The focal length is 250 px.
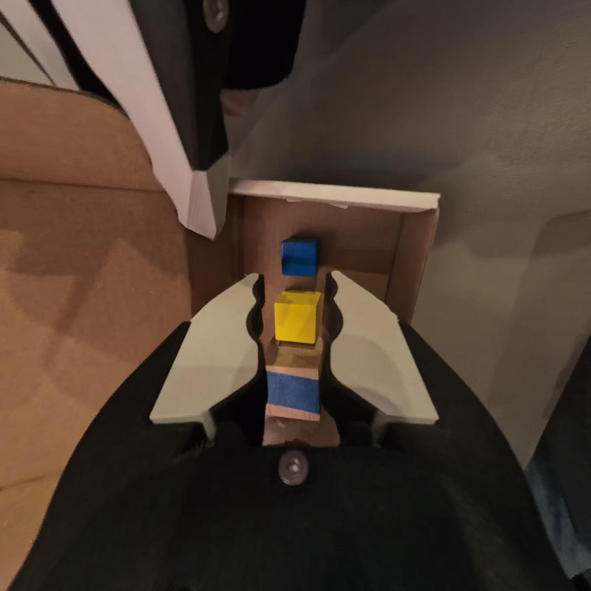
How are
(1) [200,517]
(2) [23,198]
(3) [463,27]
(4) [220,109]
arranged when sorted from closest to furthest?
(1) [200,517] → (4) [220,109] → (2) [23,198] → (3) [463,27]

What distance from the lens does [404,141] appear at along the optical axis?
13.3cm

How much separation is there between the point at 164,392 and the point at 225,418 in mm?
18

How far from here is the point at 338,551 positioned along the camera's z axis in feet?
0.129

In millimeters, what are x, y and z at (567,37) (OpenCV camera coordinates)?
(119, -113, 108)

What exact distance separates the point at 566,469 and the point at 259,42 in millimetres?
305

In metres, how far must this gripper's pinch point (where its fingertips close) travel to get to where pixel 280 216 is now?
0.043

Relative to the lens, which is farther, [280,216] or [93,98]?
[280,216]

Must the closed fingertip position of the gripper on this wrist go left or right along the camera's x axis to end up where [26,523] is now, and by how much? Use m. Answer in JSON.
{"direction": "left", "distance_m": 0.127}

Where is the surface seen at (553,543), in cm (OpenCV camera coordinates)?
(22.1, 21.2, 21.2)

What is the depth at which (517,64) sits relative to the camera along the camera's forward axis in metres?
0.114

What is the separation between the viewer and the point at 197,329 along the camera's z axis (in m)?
0.088

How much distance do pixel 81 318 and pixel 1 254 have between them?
1.35 inches

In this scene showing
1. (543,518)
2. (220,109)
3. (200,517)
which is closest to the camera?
(200,517)

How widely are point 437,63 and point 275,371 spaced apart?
0.180m

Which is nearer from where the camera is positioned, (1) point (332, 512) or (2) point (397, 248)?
(1) point (332, 512)

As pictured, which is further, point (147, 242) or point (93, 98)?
point (147, 242)

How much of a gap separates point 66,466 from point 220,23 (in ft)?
0.304

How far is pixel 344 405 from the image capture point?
2.70 inches

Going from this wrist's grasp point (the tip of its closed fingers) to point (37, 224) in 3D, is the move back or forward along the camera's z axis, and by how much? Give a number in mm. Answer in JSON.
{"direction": "back", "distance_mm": 49}

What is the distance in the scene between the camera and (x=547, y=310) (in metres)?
0.147

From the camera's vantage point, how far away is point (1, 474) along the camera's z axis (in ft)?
0.384

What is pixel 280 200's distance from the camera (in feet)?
0.505

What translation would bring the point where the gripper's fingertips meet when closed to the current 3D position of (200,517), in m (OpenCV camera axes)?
(-0.016, 0.049, -0.100)

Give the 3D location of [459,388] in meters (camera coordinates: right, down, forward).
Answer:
(0.045, 0.026, 0.068)

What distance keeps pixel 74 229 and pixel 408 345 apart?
0.134m

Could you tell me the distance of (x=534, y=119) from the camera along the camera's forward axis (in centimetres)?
12.0
